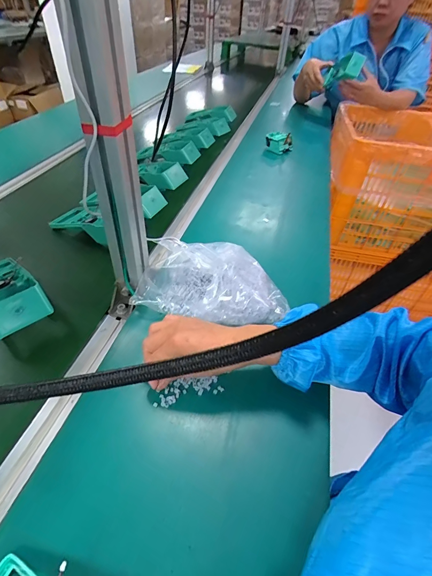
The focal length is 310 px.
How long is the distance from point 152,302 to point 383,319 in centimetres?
31.3

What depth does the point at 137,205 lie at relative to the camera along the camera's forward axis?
0.41 metres

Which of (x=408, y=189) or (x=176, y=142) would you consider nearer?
(x=176, y=142)

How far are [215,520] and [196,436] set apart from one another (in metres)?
0.08

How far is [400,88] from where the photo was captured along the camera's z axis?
4.038ft

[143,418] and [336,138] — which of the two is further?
[336,138]

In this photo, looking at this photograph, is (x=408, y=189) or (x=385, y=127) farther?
(x=385, y=127)

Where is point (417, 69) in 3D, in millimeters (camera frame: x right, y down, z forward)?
(802, -870, 1249)

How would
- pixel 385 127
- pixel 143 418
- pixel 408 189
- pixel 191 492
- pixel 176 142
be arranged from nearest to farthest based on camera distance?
pixel 191 492 → pixel 143 418 → pixel 176 142 → pixel 408 189 → pixel 385 127

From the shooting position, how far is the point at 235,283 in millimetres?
488

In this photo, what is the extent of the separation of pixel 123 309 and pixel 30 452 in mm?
212

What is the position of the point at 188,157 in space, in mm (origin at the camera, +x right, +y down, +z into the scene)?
(-76, -359, 865)

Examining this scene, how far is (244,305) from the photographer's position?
0.47m

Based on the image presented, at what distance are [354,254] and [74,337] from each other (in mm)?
1123

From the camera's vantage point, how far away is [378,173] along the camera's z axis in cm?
102.6

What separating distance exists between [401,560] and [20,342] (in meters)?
0.48

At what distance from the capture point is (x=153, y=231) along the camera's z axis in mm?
653

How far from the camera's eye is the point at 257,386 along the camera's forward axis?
40.7cm

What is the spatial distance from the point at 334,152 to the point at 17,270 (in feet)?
3.35

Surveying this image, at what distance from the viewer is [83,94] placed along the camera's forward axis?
1.007 ft

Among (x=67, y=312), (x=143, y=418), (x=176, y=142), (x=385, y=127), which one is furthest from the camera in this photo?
(x=385, y=127)

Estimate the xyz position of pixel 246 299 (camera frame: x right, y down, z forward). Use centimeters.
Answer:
(4.6, 1.8, 48.1)

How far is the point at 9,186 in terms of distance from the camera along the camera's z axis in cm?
68.1
